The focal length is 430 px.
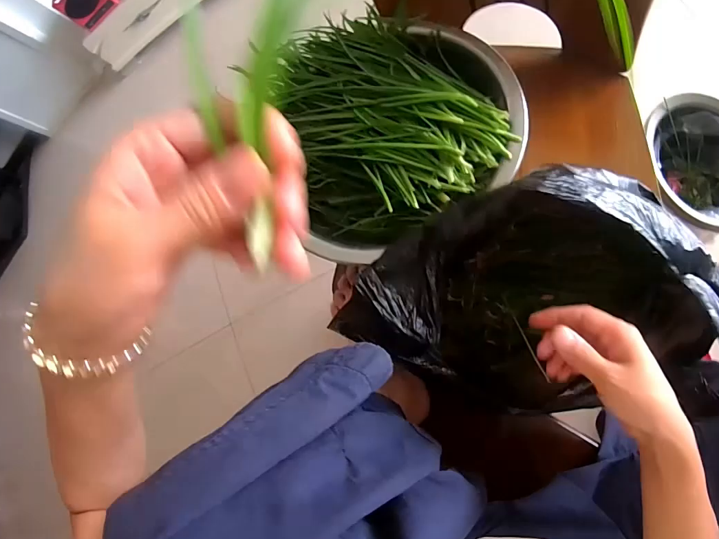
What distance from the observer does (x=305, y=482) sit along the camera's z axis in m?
0.22

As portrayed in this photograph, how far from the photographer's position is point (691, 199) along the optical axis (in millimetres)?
678

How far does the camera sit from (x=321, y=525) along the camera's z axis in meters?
0.19

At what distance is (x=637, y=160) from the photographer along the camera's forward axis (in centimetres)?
45.1

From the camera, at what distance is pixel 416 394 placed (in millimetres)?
475

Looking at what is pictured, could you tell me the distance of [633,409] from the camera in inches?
9.11

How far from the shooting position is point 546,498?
0.35 m

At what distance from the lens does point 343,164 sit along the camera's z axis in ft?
1.59
